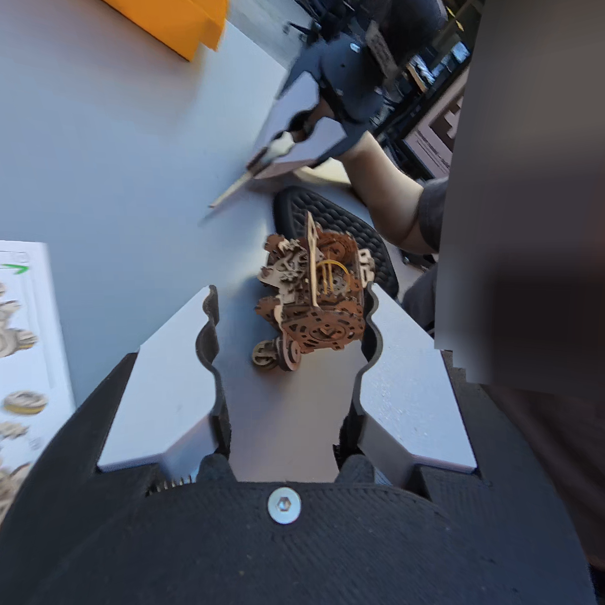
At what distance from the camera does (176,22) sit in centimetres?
29.5

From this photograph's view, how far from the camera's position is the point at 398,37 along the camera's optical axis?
23.4 cm

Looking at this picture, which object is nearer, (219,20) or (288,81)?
(288,81)

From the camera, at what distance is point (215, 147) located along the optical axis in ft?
0.932

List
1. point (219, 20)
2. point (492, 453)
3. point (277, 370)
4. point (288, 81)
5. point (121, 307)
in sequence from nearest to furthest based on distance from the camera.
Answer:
point (492, 453), point (121, 307), point (277, 370), point (288, 81), point (219, 20)

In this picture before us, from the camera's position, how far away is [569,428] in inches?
9.64

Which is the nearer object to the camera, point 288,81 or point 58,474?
point 58,474

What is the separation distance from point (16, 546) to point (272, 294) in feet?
0.664

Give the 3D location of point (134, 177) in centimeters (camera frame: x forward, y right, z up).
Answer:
(20.6, -12.5, 9.2)

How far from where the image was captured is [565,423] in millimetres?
247

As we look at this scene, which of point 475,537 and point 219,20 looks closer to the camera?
point 475,537

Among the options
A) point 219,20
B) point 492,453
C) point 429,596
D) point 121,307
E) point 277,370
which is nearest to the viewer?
point 429,596

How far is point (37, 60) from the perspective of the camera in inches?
7.82

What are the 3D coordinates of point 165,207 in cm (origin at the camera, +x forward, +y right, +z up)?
(21.1, -10.5, 7.2)

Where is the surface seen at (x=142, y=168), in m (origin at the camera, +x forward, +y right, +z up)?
(0.214, -0.124, 0.102)

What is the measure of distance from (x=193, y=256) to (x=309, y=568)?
200 millimetres

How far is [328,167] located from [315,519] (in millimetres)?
467

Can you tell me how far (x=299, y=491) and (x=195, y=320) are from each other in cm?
7.0

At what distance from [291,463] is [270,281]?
12.5 cm

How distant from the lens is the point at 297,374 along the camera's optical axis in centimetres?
21.9

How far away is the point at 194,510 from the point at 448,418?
60 mm

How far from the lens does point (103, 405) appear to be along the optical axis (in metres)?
0.070

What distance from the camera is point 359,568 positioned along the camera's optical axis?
4.2 cm
